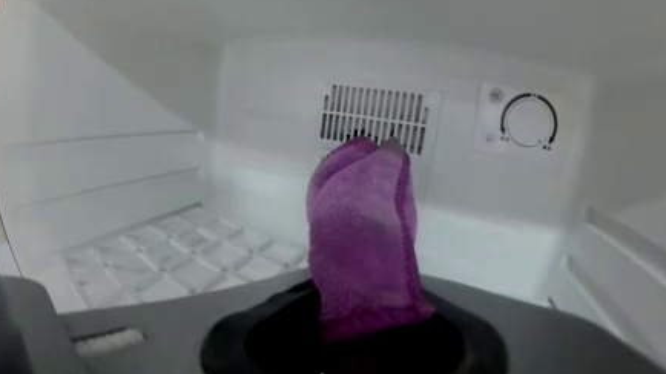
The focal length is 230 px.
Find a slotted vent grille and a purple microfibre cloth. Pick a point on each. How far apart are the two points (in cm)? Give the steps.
Slotted vent grille: at (376, 112), depth ≈ 17.1 cm
Purple microfibre cloth: at (359, 195), depth ≈ 9.7 cm
Gap across the image ≈ 5.1 cm
Depth gap = 17.1 - 9.7 = 7.4 cm
Total distance = sqrt(gap across the image^2 + depth gap^2) = sqrt(5.1^2 + 7.4^2) = 9.0 cm
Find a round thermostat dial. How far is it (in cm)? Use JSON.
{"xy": [530, 124], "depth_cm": 13.7}
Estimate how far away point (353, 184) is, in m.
0.100
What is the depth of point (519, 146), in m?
0.141
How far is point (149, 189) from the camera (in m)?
0.171
